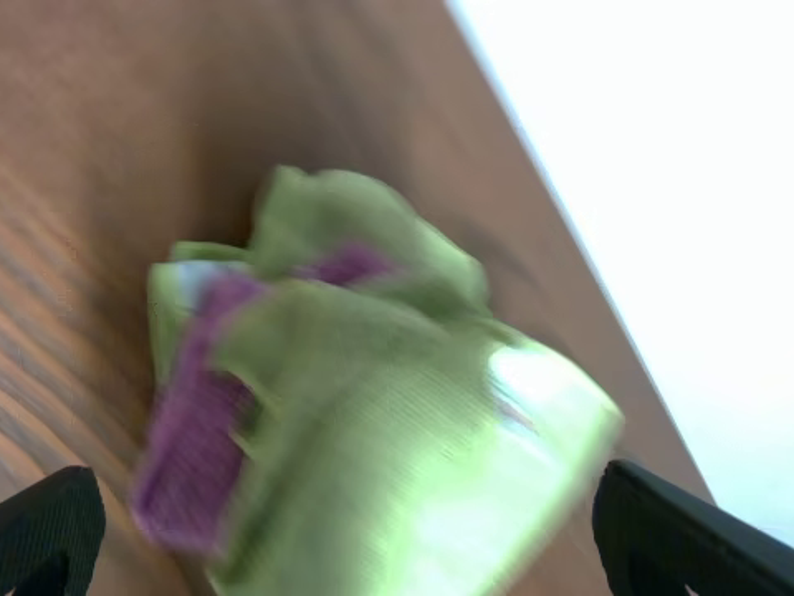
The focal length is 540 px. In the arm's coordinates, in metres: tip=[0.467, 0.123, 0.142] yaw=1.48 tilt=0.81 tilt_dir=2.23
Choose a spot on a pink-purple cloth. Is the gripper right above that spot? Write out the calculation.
Pink-purple cloth: pixel (192, 461)
Spot straight below the gripper: (105, 401)
Error right in the image ≈ 0.014 m
Error up in the image ≈ -0.016 m
Image right, in the arm's axes = (cos(yaw), sin(yaw)) = (cos(1.48), sin(1.48)) = (0.091, 0.996)
Image up, in the arm's axes = (-sin(yaw), cos(yaw)) = (-0.996, 0.091)
Move = error right × image right + error up × image up = 0.014 × (0.091, 0.996) + (-0.016) × (-0.996, 0.091) = (0.017, 0.012) m
Goal = tip + move = (0.467, 0.123) + (0.017, 0.012) = (0.484, 0.135) m
Distance to move = √(0.017² + 0.012²) = 0.021 m
Lined up (within 0.02 m)? 0.021 ≥ 0.02, so no
